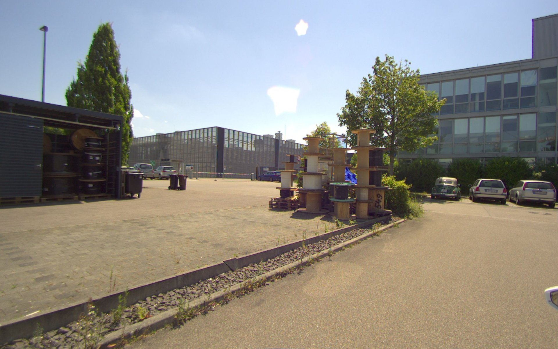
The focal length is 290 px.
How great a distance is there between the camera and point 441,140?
91.2 feet

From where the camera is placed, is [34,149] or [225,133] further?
[225,133]

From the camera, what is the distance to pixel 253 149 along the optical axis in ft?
198

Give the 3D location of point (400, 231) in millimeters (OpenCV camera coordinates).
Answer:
(3267, 1425, 7802)

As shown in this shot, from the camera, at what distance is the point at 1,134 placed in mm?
9683

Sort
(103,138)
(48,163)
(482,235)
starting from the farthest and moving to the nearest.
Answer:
(103,138), (48,163), (482,235)

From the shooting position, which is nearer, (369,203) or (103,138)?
(369,203)

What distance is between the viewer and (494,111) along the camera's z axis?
83.8ft

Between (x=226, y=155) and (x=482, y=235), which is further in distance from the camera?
(x=226, y=155)

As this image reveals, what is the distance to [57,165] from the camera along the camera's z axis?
37.2 feet

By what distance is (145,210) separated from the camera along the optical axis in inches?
351

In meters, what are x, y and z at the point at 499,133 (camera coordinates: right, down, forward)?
(19.50, -3.66, 25.52)

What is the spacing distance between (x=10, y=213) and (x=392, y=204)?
39.8ft

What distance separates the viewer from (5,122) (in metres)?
9.73

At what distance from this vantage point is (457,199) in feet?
58.2

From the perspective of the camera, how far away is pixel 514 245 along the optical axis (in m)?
6.42

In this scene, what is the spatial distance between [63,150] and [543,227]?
60.1ft

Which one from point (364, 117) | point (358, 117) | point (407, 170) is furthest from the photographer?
point (407, 170)

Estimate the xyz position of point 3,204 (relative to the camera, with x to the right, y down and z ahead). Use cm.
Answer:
(-910, 89, 936)

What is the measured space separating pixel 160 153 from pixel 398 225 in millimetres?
62399

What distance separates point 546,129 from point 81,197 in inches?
1393

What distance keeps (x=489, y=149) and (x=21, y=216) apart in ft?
104

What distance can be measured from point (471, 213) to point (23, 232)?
1422 centimetres
